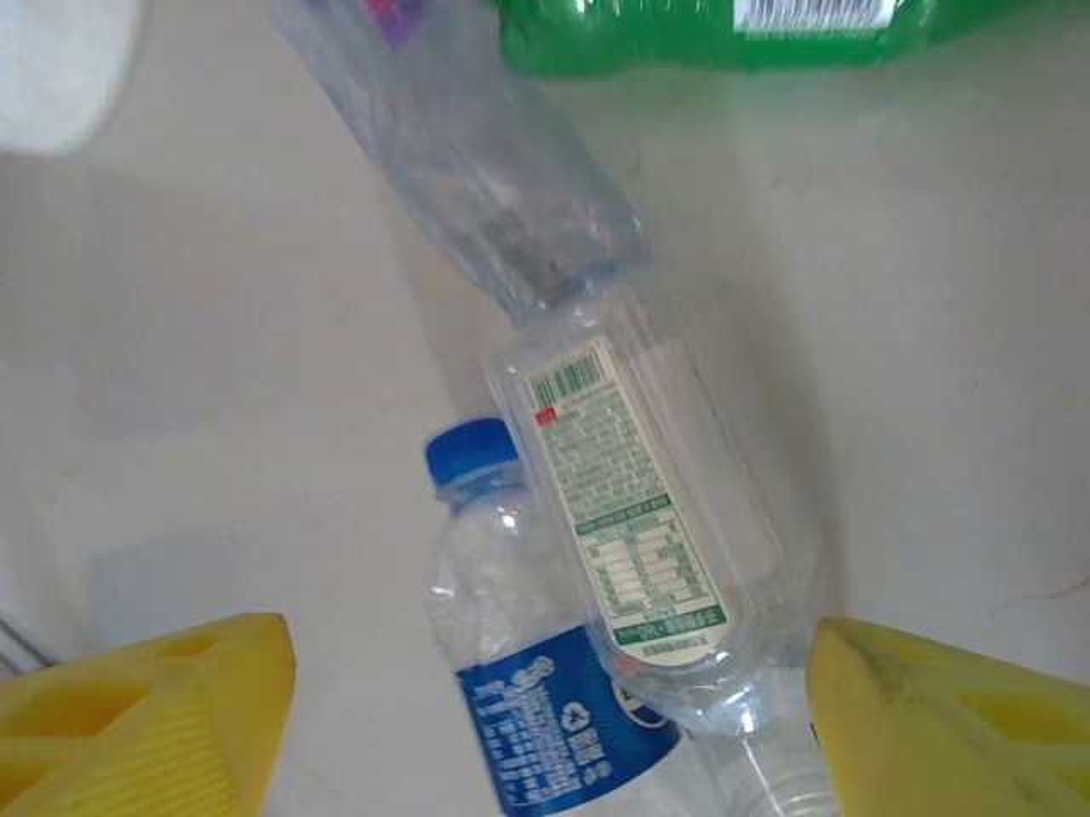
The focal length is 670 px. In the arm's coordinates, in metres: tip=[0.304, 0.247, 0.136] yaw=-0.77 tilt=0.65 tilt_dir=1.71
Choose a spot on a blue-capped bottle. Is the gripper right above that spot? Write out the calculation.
Blue-capped bottle: pixel (528, 681)
Spot straight below the gripper: (697, 540)
Error right in the picture ≈ -0.047 m
Error up in the picture ≈ -0.047 m
Picture right, in the arm's axes = (cos(yaw), sin(yaw)) = (cos(-0.77), sin(-0.77)) = (0.718, -0.696)
Picture up, in the arm's axes = (-sin(yaw), cos(yaw)) = (0.696, 0.718)
Move = error right * picture right + error up * picture up = -0.047 * (0.718, -0.696) + (-0.047) * (0.696, 0.718) = (-0.066, -0.001) m
Goal = tip + move = (0.304, 0.247) + (-0.066, -0.001) = (0.238, 0.246) m
Distance to move = sqrt((-0.066)^2 + (-0.001)^2) = 0.066 m
Lined up (within 0.02 m)? 0.066 >= 0.02, so no
